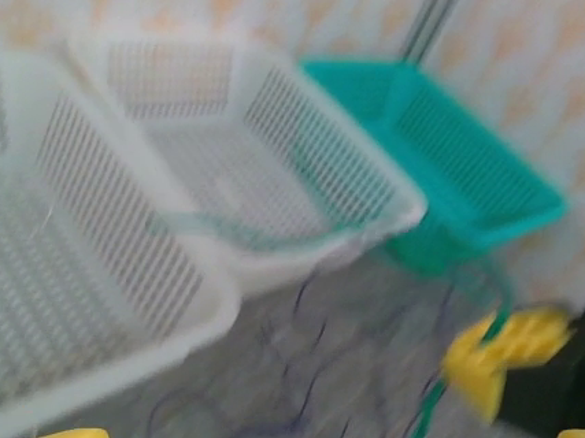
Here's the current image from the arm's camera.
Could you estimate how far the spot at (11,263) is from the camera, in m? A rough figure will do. 0.46 m
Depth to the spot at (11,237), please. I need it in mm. 484 mm
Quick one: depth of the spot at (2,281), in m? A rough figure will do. 0.45 m
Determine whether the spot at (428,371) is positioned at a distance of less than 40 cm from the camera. No
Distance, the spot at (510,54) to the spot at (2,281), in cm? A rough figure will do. 69 cm
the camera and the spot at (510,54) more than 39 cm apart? Yes
